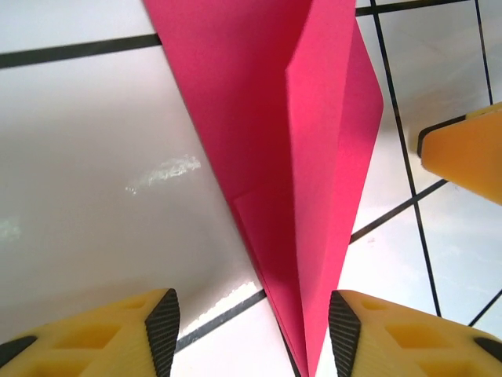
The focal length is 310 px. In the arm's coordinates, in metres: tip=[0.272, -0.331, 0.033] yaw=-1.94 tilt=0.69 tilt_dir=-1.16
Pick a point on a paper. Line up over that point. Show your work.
Paper: pixel (265, 148)
Spot straight below the gripper: (220, 283)
Gap right in the picture ≈ 0.012 m
Gap up in the picture ≈ 0.050 m
Picture right, in the arm's axes = (cos(yaw), sin(yaw)) = (cos(-1.94), sin(-1.94)) = (-0.361, -0.933)
Picture up, in the arm's axes = (-sin(yaw), cos(yaw)) = (0.933, -0.361)
Move = gap right × picture right + gap up × picture up = 0.012 × (-0.361, -0.933) + 0.050 × (0.933, -0.361) = (0.042, -0.029) m
Target = tip + move = (0.272, -0.331) + (0.042, -0.029) = (0.314, -0.360) m
Length of the move = √(0.042² + (-0.029)²) = 0.051 m
Lined up already (within 0.02 m)? 0.051 ≥ 0.02, so no
